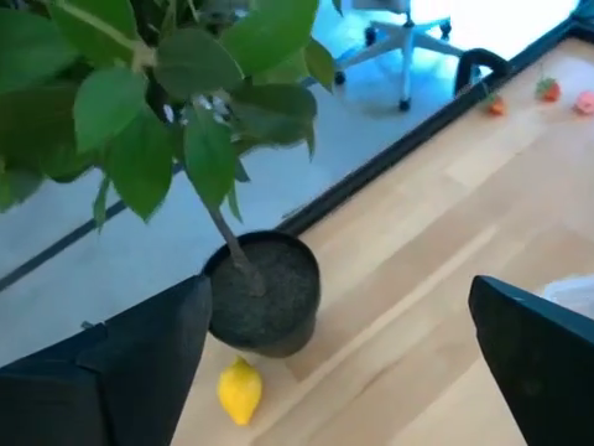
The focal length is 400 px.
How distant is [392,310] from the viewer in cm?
44.6

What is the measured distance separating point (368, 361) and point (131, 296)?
1.457 m

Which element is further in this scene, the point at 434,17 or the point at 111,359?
the point at 434,17

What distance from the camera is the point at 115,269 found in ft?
5.737

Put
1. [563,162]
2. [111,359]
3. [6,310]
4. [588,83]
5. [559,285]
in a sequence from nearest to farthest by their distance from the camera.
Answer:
[111,359]
[559,285]
[563,162]
[588,83]
[6,310]

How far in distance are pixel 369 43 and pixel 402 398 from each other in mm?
2285

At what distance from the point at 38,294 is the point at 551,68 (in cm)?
198.9

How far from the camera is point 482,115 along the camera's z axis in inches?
23.21

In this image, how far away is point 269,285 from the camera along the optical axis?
39.5 cm

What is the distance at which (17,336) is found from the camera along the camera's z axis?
1642 millimetres

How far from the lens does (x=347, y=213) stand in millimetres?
534

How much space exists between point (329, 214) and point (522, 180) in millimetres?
251

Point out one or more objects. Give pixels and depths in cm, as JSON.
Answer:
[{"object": "plant pot", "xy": [269, 296], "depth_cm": 38.8}, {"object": "yellow lemon", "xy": [239, 392], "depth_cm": 39.8}]

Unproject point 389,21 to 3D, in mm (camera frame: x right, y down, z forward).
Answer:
(509, -1112, 2216)

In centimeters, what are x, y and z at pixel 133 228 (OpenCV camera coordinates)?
(-76.8, 2.6, 186.7)

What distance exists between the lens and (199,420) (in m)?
0.417

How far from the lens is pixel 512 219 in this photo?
0.481 meters

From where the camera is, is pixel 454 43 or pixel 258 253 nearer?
pixel 258 253
